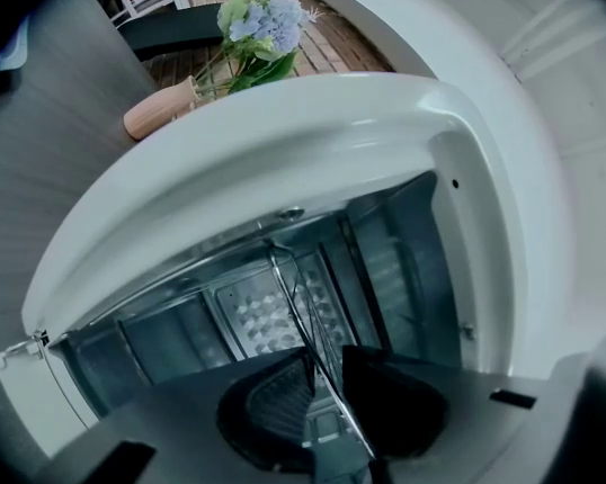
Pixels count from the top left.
The 3D distance between the surface at (257, 142) and the surface at (232, 369) comes to 9 cm.
Measured in 3D, the distance from the surface at (241, 164) to the surface at (381, 126) is 5 cm.
The distance between the lens and the surface at (402, 367) is 5 cm.
